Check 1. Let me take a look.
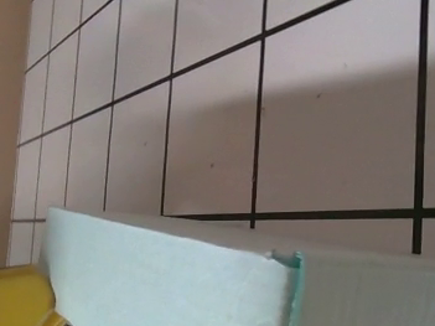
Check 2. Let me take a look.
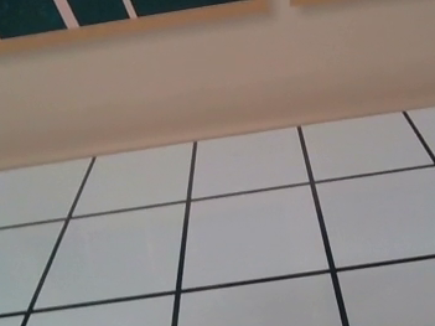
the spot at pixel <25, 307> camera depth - 0.33 m.
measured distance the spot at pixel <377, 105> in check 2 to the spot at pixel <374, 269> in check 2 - 0.23 m.
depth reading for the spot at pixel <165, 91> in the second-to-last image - 0.36 m.
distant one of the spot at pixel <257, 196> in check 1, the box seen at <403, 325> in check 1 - The spot at pixel <257, 196> in check 1.
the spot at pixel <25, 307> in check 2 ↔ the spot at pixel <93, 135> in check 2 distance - 0.22 m.
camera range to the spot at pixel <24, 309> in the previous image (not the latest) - 0.19 m.
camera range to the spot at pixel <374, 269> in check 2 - 0.29 m.
